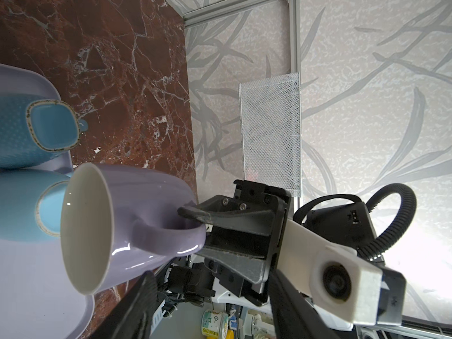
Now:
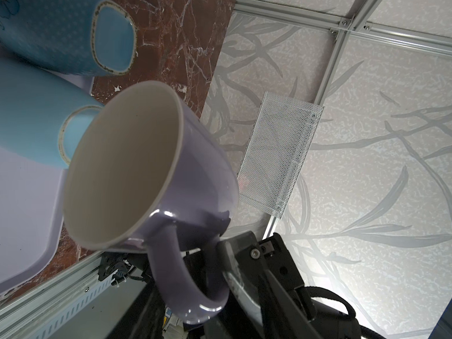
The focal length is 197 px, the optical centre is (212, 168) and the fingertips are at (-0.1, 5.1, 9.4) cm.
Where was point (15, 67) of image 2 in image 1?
out of view
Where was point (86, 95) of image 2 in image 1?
[53, 175]
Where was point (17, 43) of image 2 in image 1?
out of view
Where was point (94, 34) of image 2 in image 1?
[33, 131]
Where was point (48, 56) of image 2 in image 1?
[14, 160]
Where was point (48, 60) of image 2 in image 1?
[16, 162]
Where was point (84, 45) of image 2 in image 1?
[29, 143]
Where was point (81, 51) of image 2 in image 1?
[30, 148]
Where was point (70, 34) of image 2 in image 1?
[17, 140]
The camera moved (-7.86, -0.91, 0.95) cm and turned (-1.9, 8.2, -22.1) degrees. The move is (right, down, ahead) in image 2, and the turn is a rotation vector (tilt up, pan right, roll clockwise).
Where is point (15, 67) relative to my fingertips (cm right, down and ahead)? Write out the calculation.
Match in image 1: out of view, so can't triangulate
Depth by eye ≈ 17.2 cm
Right of the camera ≈ -17.3 cm
Down from the camera ≈ -8.2 cm
Offset = (right, down, depth) − fingertips = (-17.3, -8.2, 17.2) − (-0.1, 5.1, 9.4) = (-17.2, -13.3, 7.8) cm
If I closed now, would that point be between the fingertips? no
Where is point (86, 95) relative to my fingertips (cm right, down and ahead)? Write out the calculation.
Match in image 1: (53, 175)
Lens distortion: small
With the camera's turn undone = (53, 175) rotated by (1.9, -8.2, 22.1) degrees = (12, 94)
Shift in x = 12 − 86 = -74 px
Pixels from centre = 12 − 212 = -200 px
Depth = (focal length × move right − pixels from centre × move ahead) / shift = (197 × (-7.86) − (-200) × 0.95) / (-74) = (-1548.42 − (-190)) / (-74) = -1358.42 / (-74) = 18.4 cm
Right of the camera ≈ -11.8 cm
Down from the camera ≈ -6.4 cm
Offset = (right, down, depth) − fingertips = (-11.8, -6.4, 18.4) − (-0.1, 5.1, 9.4) = (-11.7, -11.5, 9.0) cm
If I closed now, would that point be between the fingertips? no
